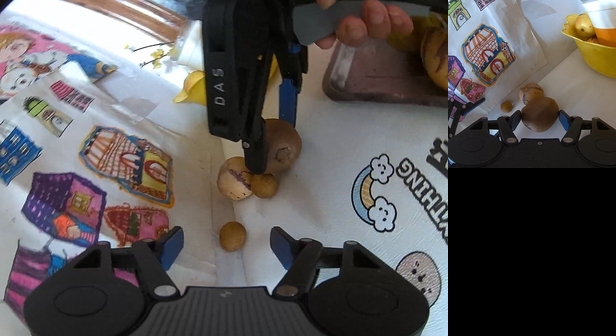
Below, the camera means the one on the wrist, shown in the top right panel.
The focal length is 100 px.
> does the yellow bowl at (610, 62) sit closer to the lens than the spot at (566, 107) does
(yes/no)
Yes
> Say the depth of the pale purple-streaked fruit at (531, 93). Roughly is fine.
183 millimeters
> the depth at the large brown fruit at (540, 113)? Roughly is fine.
124 millimeters
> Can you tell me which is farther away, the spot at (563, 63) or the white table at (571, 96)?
The spot at (563, 63)
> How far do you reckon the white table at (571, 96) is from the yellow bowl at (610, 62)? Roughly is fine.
98 millimeters
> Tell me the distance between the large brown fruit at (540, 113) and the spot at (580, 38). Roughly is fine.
180 millimeters
